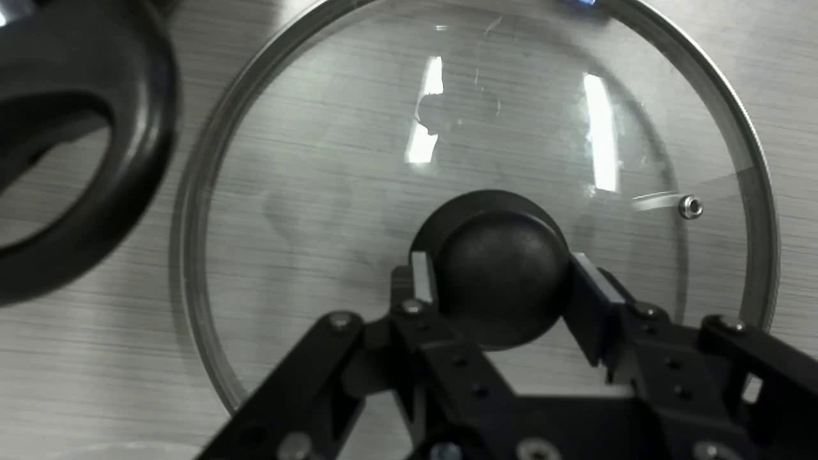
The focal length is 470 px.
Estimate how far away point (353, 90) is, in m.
0.204
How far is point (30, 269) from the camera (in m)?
0.095
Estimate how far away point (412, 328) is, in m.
0.117
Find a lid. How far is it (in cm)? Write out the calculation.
Pixel: (407, 104)
Edges: (179, 221), (753, 131)
Size in pixels = √((753 − 179)² + (221 − 131)²) = 581 px
True size ≈ 25.3 cm
Depth = focal length × true size ÷ size in pixels = 470 × 25.3 ÷ 581 = 20.5 cm
